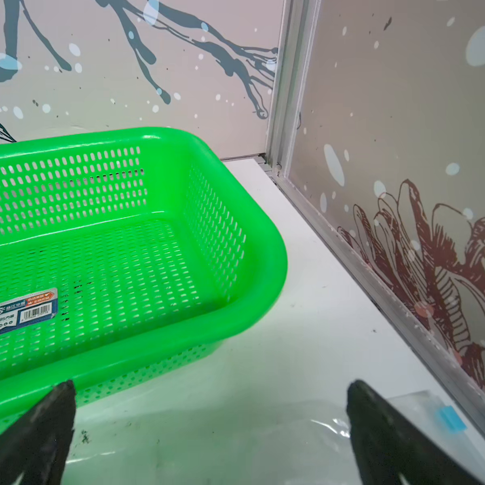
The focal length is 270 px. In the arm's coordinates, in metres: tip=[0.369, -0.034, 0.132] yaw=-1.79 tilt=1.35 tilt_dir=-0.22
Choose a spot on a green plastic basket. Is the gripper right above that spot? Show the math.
Green plastic basket: at (117, 219)
Going straight down, the gripper lands at: (213, 484)
Gap right in the picture ≈ -0.121 m
Gap up in the picture ≈ 0.237 m
Picture right, in the arm's axes = (cos(yaw), sin(yaw)) = (cos(-1.79), sin(-1.79)) = (-0.217, -0.976)
Picture up, in the arm's axes = (-sin(yaw), cos(yaw)) = (0.976, -0.217)
Move = gap right × picture right + gap up × picture up = -0.121 × (-0.217, -0.976) + 0.237 × (0.976, -0.217) = (0.258, 0.067) m
Goal = tip + move = (0.369, -0.034) + (0.258, 0.067) = (0.627, 0.033) m
Distance to move = √(0.258² + 0.067²) = 0.267 m
Lined up (within 0.02 m)? 0.267 ≥ 0.02, so no
